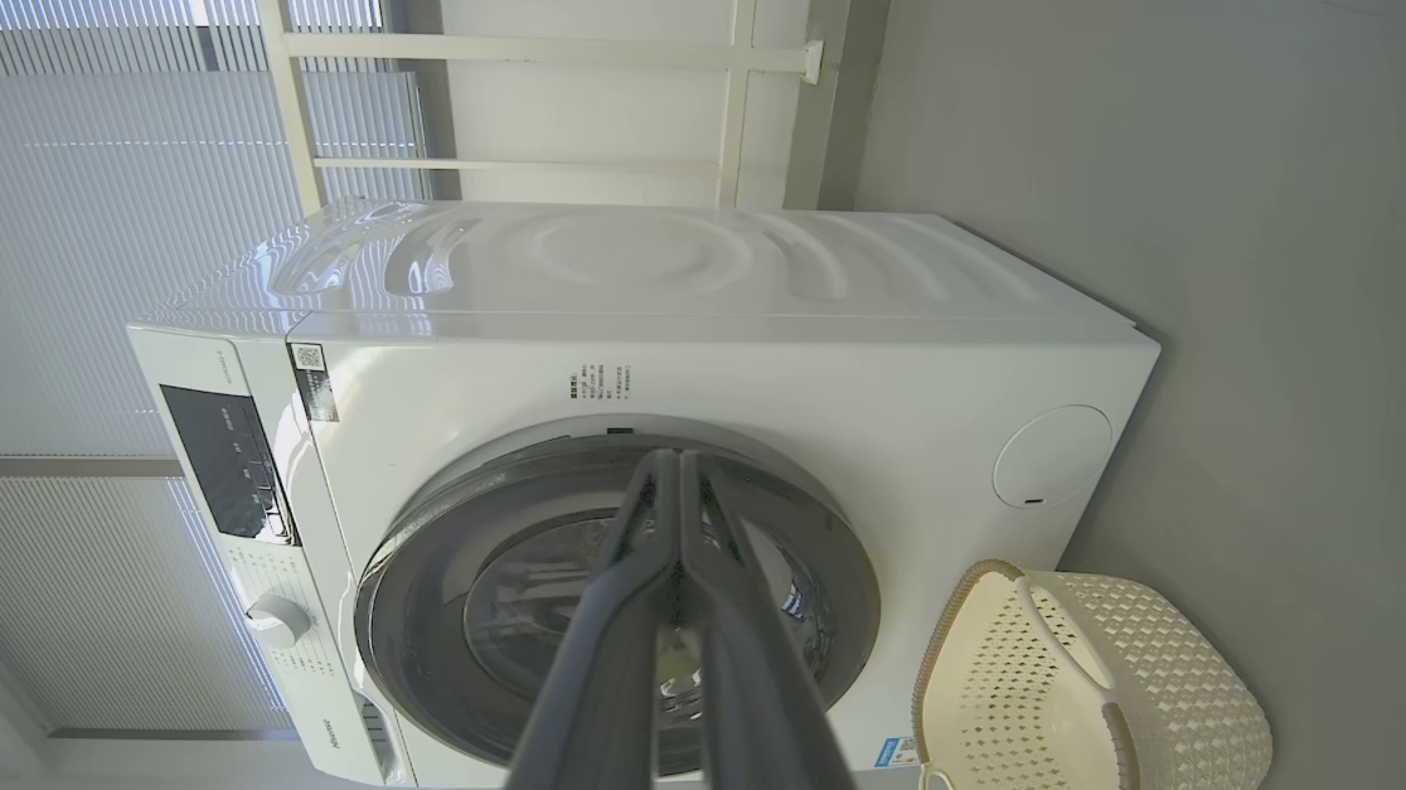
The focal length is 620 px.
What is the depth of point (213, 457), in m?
0.47
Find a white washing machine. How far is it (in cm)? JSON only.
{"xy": [427, 373], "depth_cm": 43.4}
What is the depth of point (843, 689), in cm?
57.1
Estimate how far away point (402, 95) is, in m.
1.04
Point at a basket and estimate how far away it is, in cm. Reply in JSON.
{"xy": [1060, 732], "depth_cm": 58.8}
